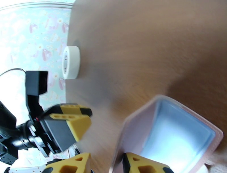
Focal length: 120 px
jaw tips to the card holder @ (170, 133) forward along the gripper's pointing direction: 1.1 in
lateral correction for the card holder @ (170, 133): right
